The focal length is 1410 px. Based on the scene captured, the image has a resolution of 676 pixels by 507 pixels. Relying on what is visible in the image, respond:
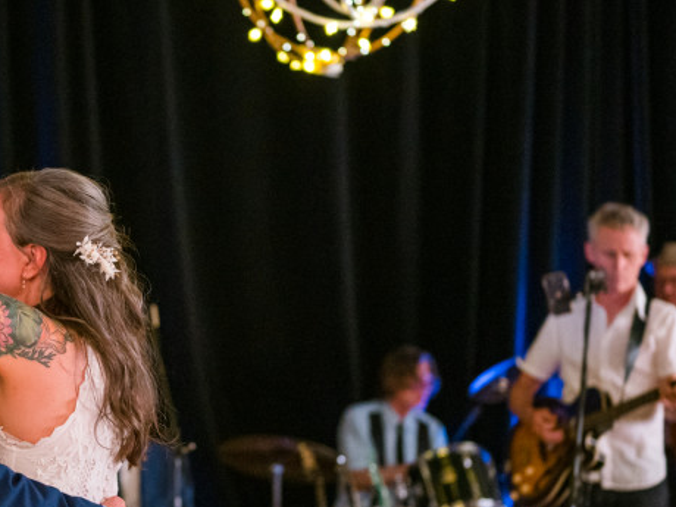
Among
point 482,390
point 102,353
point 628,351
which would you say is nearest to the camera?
point 102,353

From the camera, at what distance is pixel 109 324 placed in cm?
235

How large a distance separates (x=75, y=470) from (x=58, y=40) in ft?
15.1

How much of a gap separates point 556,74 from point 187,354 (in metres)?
2.21

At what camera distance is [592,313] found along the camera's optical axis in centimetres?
530

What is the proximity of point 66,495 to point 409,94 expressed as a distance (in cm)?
486

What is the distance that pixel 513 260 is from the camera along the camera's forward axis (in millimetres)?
6771

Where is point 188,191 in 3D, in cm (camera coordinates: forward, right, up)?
(679, -72, 30)

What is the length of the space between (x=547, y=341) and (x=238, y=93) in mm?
2216

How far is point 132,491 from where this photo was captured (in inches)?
218

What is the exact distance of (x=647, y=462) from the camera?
509cm

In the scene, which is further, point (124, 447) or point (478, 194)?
point (478, 194)

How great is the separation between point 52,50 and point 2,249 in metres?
4.41

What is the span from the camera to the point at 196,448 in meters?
6.55

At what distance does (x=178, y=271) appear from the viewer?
6597mm

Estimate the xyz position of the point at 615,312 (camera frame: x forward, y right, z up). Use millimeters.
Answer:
(5213, 997, -215)

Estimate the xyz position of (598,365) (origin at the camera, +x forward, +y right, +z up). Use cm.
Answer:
(520, 94, -41)

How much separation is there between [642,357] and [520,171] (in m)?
1.89

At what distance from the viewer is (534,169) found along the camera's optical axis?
6.91 meters

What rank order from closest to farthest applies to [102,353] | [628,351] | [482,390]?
[102,353], [628,351], [482,390]

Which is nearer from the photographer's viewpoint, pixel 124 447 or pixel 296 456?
pixel 124 447

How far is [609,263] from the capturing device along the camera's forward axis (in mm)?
5234

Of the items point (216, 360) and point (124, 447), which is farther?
point (216, 360)
